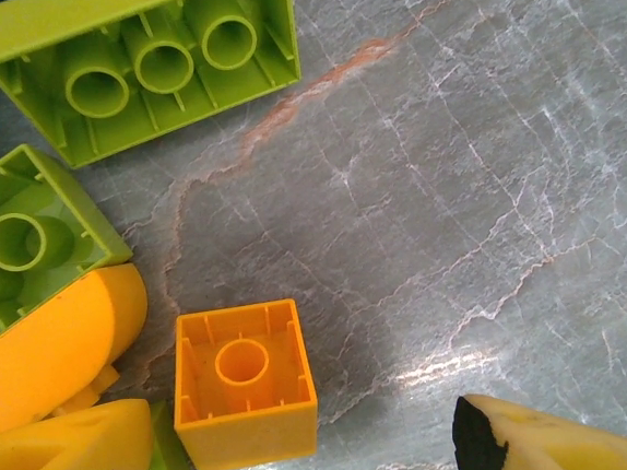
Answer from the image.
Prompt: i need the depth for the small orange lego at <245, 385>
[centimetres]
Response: Looks like 10.0 cm.

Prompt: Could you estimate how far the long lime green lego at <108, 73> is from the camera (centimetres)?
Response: Roughly 10.0 cm.

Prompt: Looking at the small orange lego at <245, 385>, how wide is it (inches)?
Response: About 1.2 in across.

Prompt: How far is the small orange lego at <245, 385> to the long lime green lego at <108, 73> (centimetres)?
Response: roughly 8.0 cm

